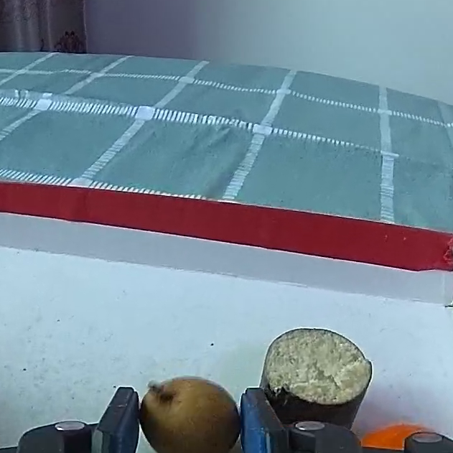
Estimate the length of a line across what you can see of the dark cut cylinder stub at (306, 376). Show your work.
Real span ~ 3.3 cm
Endpoints: (262, 373), (371, 381)
Span in the image = sqrt((371 - 262)**2 + (381 - 373)**2) = 109 px
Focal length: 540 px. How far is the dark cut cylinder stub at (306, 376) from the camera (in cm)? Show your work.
Distance from the camera = focal length * real span / span in the image = 540 * 3.3 / 109 = 16.3 cm
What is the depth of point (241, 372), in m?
0.20
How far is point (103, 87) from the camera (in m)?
0.45
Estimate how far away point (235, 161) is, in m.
0.34
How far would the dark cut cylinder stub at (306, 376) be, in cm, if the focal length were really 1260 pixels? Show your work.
Distance from the camera = focal length * real span / span in the image = 1260 * 3.3 / 109 = 38.1 cm
